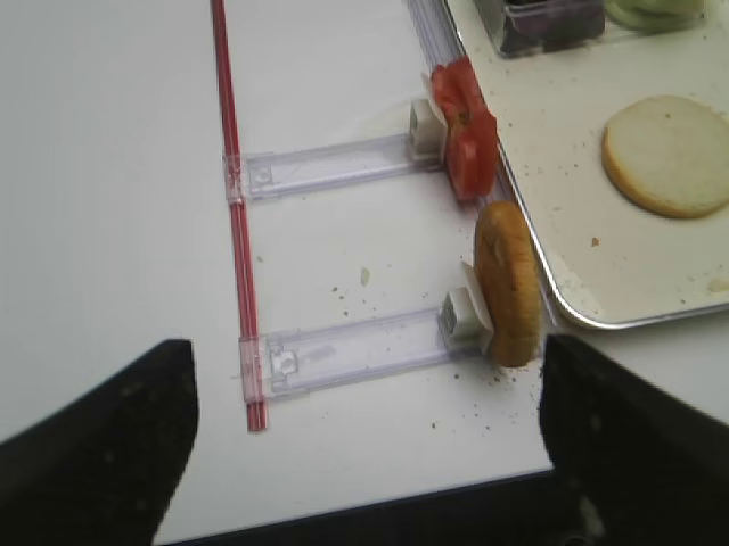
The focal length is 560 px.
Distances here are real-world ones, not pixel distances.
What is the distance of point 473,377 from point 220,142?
0.806 ft

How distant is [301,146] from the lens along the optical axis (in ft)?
1.351

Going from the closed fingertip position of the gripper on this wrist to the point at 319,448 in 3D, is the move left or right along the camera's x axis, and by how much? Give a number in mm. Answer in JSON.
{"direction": "left", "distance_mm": 27}

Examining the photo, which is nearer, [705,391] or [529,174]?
[705,391]

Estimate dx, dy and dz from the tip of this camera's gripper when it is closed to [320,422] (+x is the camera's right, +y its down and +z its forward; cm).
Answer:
(-2.7, 7.3, 19.9)

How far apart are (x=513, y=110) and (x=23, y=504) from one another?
1.342 ft

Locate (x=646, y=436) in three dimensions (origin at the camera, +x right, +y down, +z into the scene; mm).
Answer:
(40, 27, 80)

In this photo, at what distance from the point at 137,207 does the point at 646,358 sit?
13.50 inches

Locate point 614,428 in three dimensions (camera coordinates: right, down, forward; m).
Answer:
(0.040, 0.029, 0.090)

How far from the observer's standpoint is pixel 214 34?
467 mm

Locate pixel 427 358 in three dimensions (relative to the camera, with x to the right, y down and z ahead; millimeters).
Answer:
(37, 67, 335)

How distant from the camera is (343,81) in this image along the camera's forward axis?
44.0 centimetres

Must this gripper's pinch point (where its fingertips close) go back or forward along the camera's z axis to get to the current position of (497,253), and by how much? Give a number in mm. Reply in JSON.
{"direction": "forward", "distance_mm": 153}

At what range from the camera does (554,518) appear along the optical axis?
305 millimetres

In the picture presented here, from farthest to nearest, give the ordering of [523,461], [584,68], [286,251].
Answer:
1. [584,68]
2. [286,251]
3. [523,461]

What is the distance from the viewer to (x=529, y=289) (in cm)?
26.2

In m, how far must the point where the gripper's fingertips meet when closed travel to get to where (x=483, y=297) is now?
0.189

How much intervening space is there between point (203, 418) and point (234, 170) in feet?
0.570

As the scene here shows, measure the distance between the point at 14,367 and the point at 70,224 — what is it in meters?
0.100

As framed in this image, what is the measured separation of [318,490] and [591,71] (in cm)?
36.1

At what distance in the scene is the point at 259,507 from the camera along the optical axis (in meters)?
0.300

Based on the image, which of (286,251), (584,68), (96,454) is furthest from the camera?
(584,68)

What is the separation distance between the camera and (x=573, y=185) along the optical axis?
38.8 cm

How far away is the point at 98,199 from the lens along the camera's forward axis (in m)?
0.394

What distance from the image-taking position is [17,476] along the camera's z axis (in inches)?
2.65

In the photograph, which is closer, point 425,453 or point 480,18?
point 425,453
